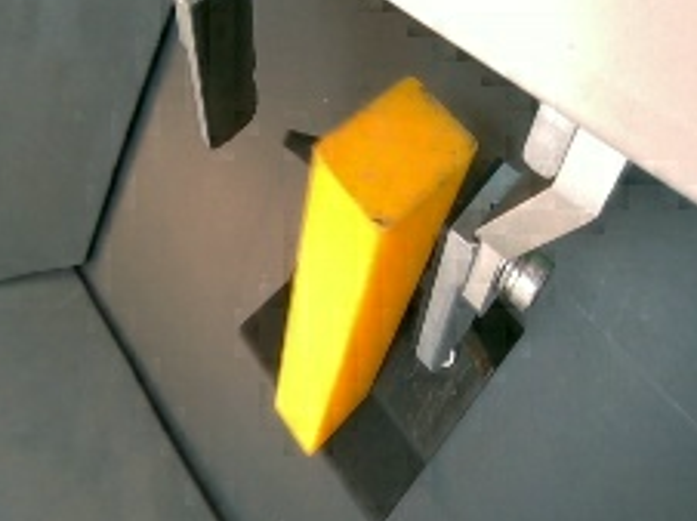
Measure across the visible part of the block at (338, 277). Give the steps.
Actual size ≈ 15.3 cm
Endpoints: (279, 412), (422, 88)
Apparent size = sqrt((422 - 279)^2 + (412 - 88)^2) = 354 px
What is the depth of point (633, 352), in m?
0.221
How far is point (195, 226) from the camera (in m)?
0.360
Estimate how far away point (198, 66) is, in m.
0.148
